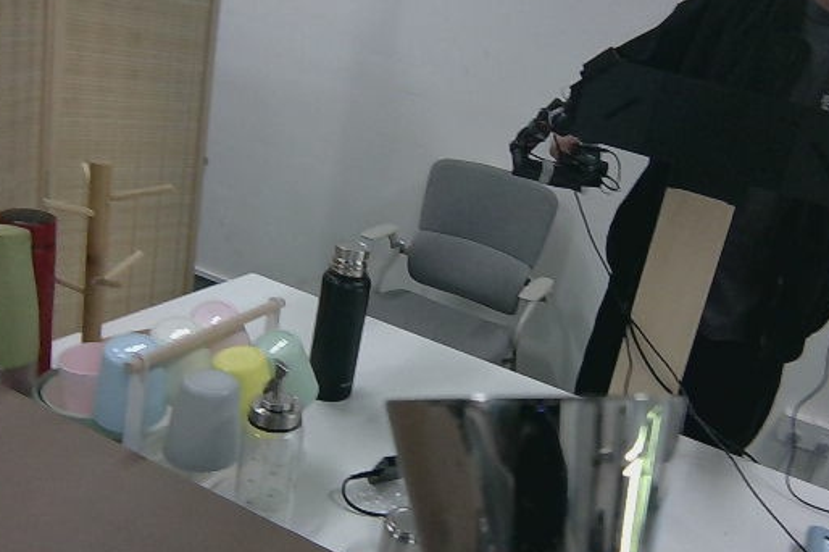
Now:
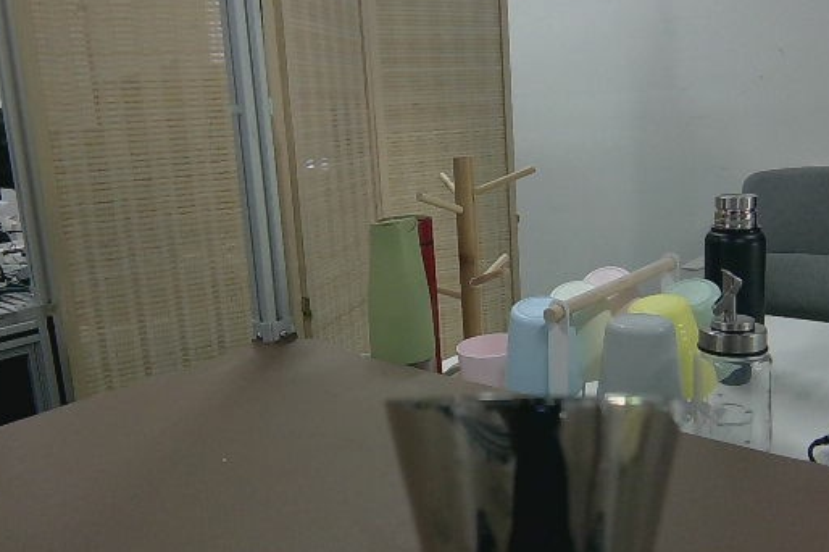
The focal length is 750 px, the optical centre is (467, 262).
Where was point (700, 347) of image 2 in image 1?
[250, 419]
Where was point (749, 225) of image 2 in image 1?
[359, 274]
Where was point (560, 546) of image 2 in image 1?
moved
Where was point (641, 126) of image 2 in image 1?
[355, 83]
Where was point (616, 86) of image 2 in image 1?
[339, 37]
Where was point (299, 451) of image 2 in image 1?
out of view
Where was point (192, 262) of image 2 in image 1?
out of view
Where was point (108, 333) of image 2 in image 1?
out of view
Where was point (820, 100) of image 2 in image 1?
[509, 106]
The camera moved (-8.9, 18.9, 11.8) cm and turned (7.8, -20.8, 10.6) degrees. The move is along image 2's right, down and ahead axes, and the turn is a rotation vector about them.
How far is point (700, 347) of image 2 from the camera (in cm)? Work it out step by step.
In image 1: (250, 419)
Lens distortion: small
Without the rotation = (250, 419) rotated by (-7.8, 20.8, -10.6) degrees = (566, 536)
Disparity in y = 536 - 347 = 189 px
Pixels from centre = 536 - 262 = 274 px
Depth = (focal length * move down - pixels from centre * move ahead) / disparity = (750 * 18.9 - 274 * 11.8) / 189 = (14175 - 3233.2) / 189 = 10941.8 / 189 = 57.9 cm
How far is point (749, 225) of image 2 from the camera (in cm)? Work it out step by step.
In image 1: (359, 274)
Lens distortion: small
Without the rotation = (359, 274) rotated by (-7.8, 20.8, -10.6) degrees = (648, 373)
Disparity in y = 373 - 225 = 148 px
Pixels from centre = 373 - 262 = 111 px
Depth = (focal length * move down - pixels from centre * move ahead) / disparity = (750 * 18.9 - 111 * 11.8) / 148 = (14175 - 1309.8) / 148 = 12865.2 / 148 = 86.9 cm
